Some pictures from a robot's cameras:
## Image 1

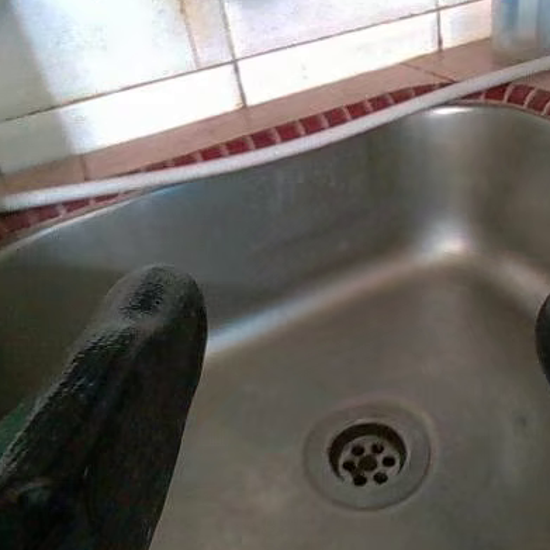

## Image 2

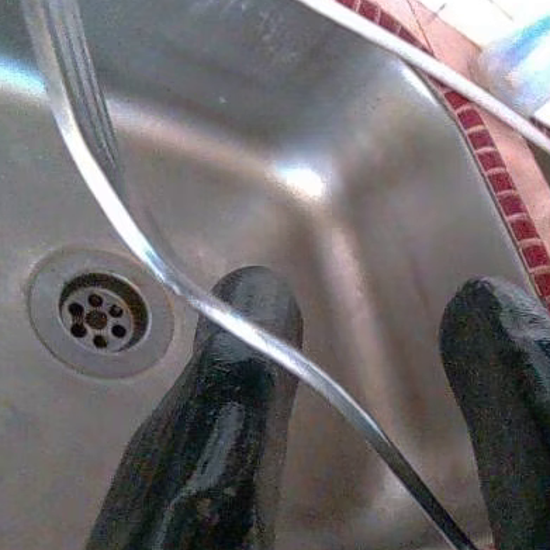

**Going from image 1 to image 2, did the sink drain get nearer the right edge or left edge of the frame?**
Left edge.

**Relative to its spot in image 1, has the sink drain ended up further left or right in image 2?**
Left.

